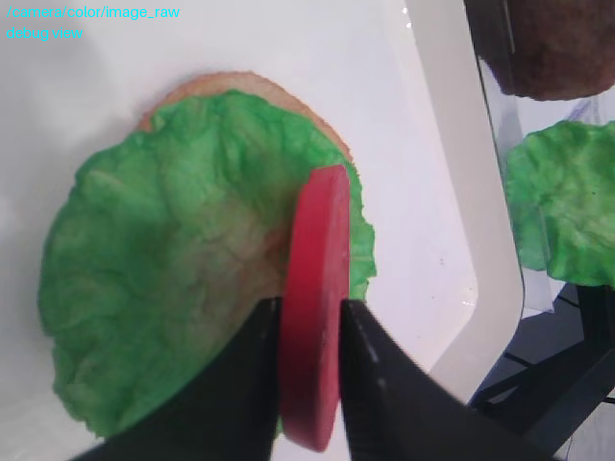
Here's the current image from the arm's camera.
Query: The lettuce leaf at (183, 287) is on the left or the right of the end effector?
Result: left
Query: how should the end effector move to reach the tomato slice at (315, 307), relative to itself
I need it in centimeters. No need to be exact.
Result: 0 right, then 2 up, then 2 back
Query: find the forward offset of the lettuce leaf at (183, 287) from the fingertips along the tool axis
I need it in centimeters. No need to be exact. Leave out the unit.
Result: 2
